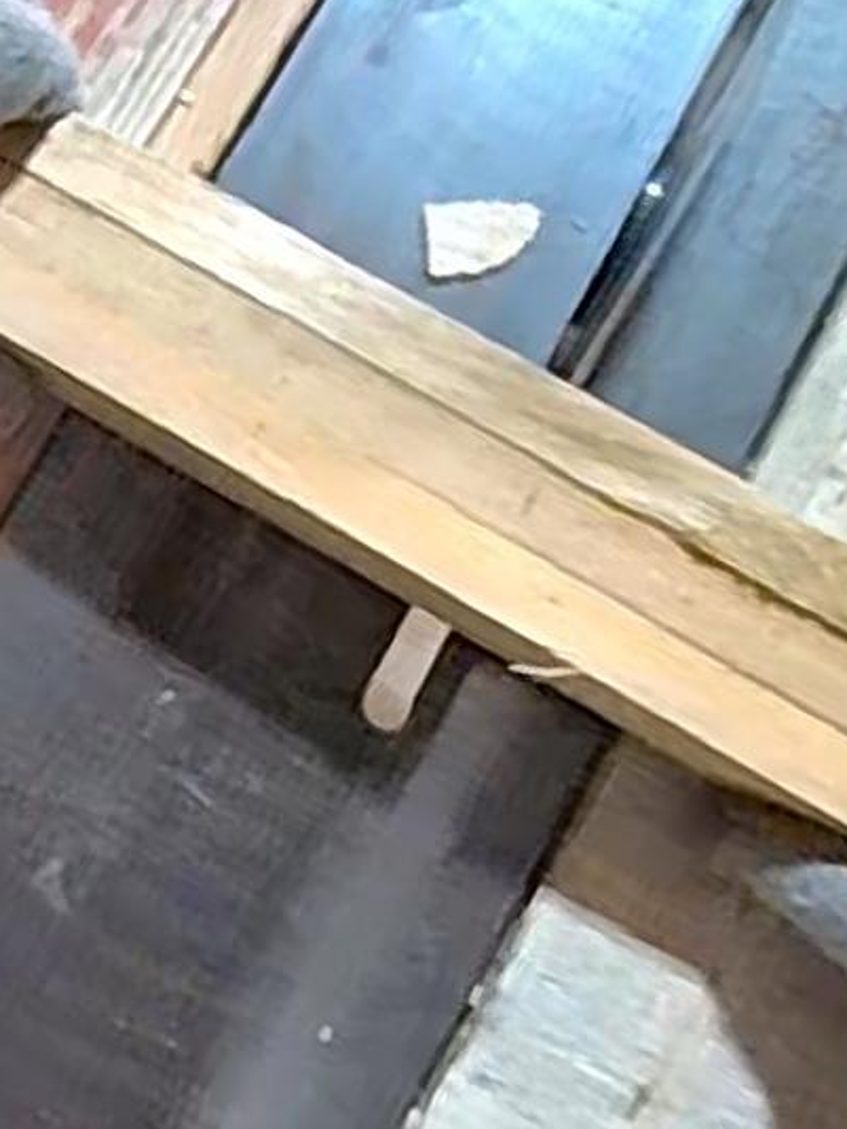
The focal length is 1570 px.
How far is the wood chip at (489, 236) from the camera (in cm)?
39.8
